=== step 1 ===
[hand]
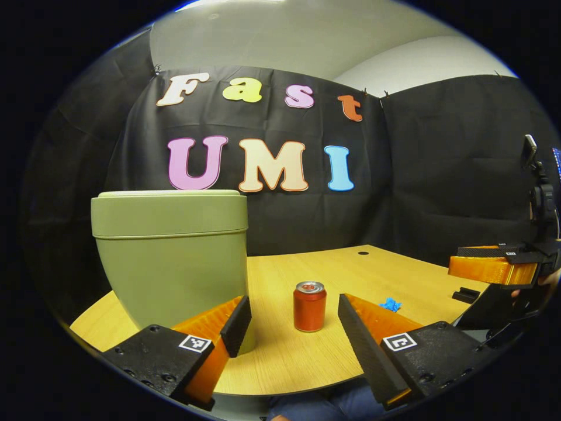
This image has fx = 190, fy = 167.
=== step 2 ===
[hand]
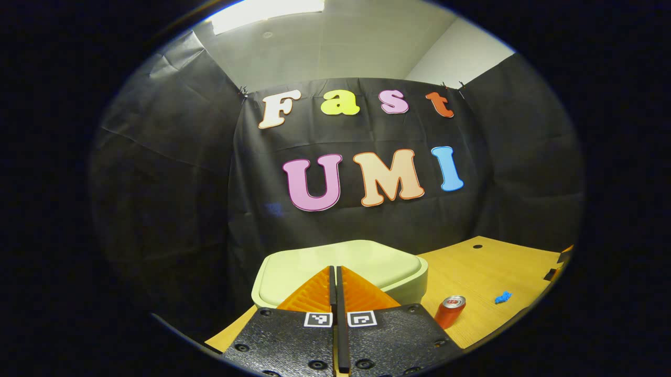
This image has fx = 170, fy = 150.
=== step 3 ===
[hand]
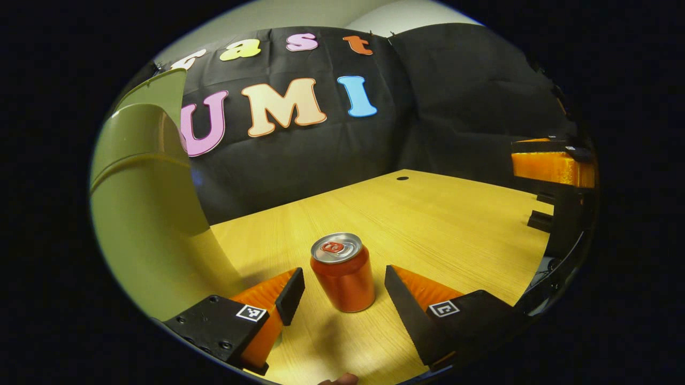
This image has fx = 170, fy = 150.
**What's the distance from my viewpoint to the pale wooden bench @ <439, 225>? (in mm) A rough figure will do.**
320 mm

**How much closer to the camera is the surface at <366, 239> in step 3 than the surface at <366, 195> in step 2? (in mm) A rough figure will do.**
401 mm

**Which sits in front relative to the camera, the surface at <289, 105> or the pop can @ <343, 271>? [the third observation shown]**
the pop can @ <343, 271>

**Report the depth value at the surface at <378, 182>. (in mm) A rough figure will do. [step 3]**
735 mm

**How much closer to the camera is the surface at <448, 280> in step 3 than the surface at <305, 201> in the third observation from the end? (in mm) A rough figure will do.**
691 mm

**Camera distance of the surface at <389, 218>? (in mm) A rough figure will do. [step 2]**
724 mm

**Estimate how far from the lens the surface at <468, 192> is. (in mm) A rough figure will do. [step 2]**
694 mm

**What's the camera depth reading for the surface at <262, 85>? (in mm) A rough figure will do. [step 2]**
1638 mm

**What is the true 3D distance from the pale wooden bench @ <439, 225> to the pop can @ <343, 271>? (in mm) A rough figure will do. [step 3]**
281 mm

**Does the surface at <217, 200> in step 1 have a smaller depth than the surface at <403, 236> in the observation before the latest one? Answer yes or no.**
yes

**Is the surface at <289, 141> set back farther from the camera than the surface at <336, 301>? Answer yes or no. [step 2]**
yes

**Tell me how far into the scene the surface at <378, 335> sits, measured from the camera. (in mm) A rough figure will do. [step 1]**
68 mm

